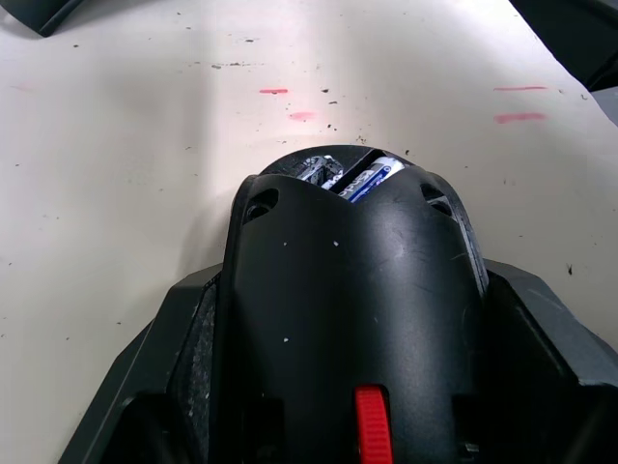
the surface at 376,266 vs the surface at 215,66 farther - The surface at 215,66
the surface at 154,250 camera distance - 11 cm
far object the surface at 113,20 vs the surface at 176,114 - The surface at 113,20
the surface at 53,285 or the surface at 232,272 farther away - The surface at 53,285
